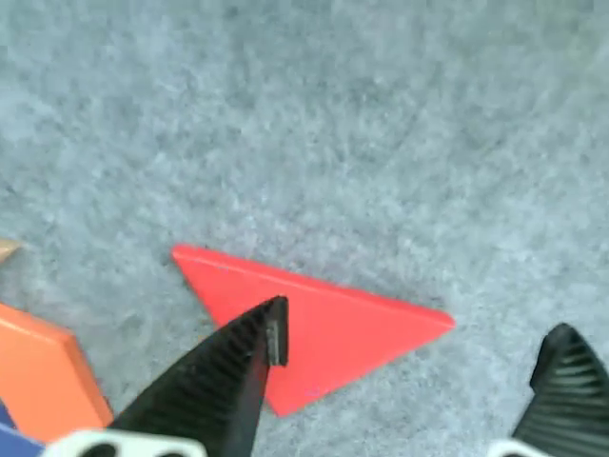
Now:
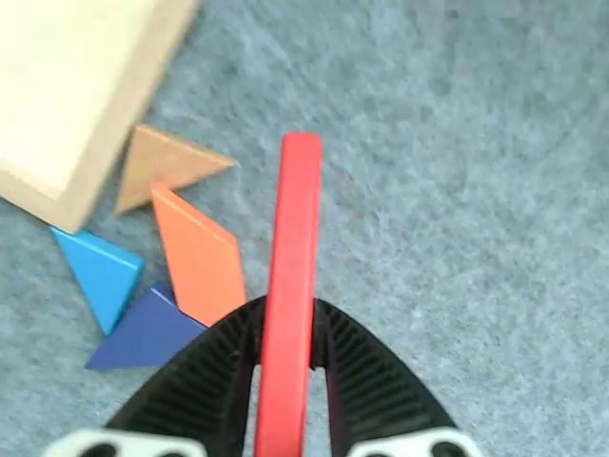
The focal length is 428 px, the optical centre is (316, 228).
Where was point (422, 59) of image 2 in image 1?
[210, 74]
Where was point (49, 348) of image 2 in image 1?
out of view
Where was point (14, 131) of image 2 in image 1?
out of view
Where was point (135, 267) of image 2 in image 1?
out of view
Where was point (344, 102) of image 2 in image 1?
[135, 145]
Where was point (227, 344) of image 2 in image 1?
on the gripper
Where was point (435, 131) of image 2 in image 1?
[255, 155]
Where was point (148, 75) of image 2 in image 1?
out of view
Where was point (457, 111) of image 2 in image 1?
[274, 125]
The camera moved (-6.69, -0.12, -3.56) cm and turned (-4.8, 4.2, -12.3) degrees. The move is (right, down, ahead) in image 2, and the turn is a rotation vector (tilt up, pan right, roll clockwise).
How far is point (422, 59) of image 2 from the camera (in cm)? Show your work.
Same point in image 1: (210, 74)
Lens distortion: small
Corrected for the turn = (210, 74) rotated by (4.8, -4.2, 12.3) degrees = (213, 5)
Parallax in x = 213 − 422 = -209 px
Pixels from centre = 213 − 316 = -103 px
Depth = (focal length × move right − pixels from centre × move ahead) / parallax = (428 × (-6.69) − (-103) × (-3.56)) / (-209) = (-2863.32 − 366.68) / (-209) = -3230 / (-209) = 15.5 cm
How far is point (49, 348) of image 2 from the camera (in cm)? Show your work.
Same point in image 1: out of view, so can't triangulate
Estimated depth ≈ 18.1 cm
